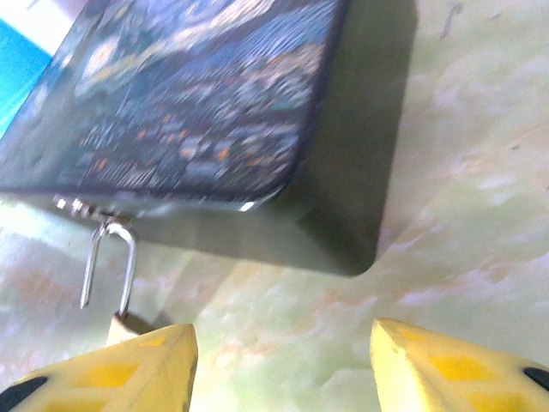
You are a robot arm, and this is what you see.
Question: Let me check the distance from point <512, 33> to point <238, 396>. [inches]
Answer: 8.8 inches.

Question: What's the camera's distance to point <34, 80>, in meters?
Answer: 0.323 meters.

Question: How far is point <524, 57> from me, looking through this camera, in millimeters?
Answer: 159 millimeters.

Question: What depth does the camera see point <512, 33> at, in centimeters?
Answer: 16.7 centimeters.

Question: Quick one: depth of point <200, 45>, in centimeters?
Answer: 14.0 centimeters.

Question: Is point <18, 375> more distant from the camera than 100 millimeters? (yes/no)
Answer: Yes.

